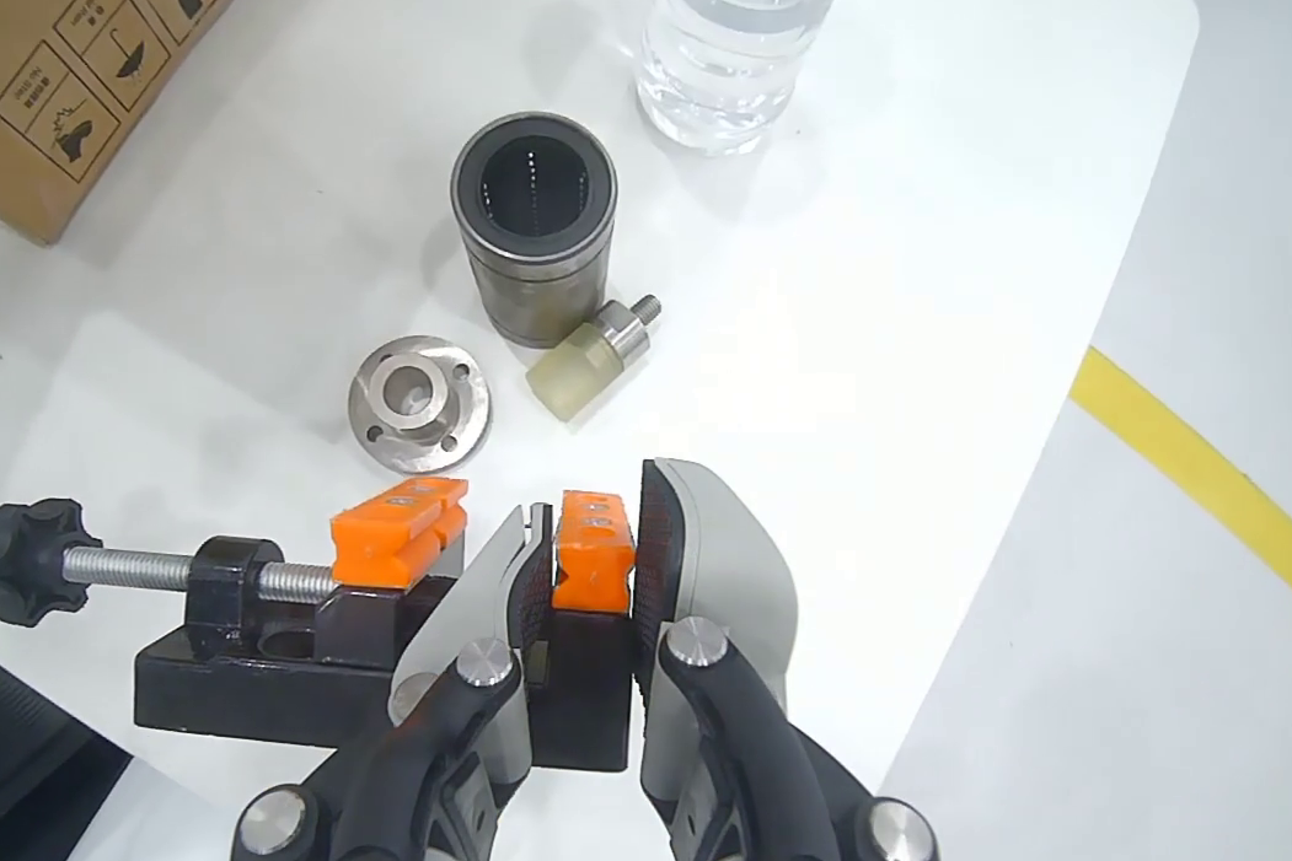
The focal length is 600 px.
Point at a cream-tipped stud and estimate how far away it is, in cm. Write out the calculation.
Pixel: (590, 358)
Edges: (543, 403), (655, 298)
Apparent size = √((655 - 543)² + (403 - 298)²) = 154 px
Physical size ≈ 6.3 cm
Distance = focal length · physical size / apparent size = 600 · 6.3 / 154 = 24.5 cm
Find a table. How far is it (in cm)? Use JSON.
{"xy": [921, 312], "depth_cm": 26.3}
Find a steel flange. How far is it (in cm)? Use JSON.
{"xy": [421, 416], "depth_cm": 22.2}
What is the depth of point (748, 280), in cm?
26.1
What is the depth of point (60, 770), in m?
0.476
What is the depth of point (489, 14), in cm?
27.1
